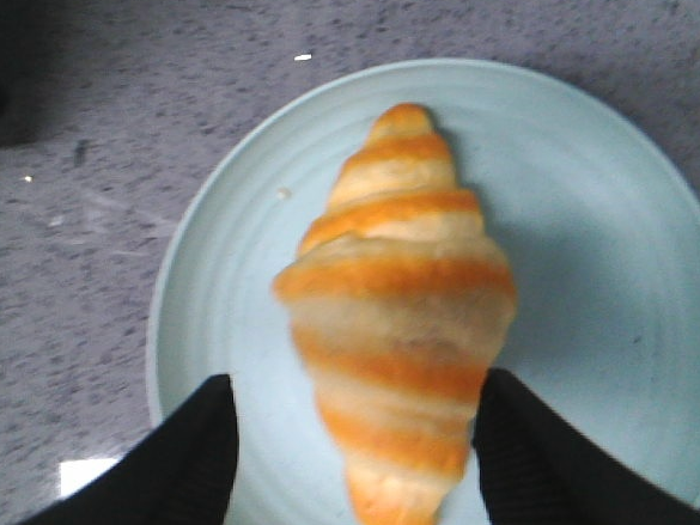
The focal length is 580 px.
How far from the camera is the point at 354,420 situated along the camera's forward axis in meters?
0.196

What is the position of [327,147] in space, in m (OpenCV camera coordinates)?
(-0.009, -0.046, 0.235)

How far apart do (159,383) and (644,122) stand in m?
0.211

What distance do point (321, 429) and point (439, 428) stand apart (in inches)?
2.22

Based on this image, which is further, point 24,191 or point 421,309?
point 24,191

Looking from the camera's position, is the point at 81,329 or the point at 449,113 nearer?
the point at 449,113

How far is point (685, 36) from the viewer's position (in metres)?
0.232

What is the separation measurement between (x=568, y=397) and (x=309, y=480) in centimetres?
10.4

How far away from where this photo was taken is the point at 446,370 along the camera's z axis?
19.0 cm

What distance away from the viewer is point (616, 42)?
234 millimetres

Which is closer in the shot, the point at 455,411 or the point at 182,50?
the point at 455,411

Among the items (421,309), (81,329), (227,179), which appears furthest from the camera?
(81,329)

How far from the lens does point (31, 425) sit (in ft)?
0.810

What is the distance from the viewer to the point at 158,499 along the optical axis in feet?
0.243

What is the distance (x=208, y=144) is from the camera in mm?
250

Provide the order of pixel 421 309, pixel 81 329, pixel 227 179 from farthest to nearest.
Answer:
pixel 81 329, pixel 227 179, pixel 421 309

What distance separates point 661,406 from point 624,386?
0.044 ft

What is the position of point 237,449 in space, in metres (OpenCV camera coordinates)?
(-0.021, 0.035, 0.112)

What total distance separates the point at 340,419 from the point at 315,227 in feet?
0.223

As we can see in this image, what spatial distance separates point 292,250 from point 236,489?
92 mm

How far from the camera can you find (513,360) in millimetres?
225

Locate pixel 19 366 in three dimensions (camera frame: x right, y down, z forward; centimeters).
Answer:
(-13.7, 4.3, 25.0)

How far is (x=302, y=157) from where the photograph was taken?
0.769 feet
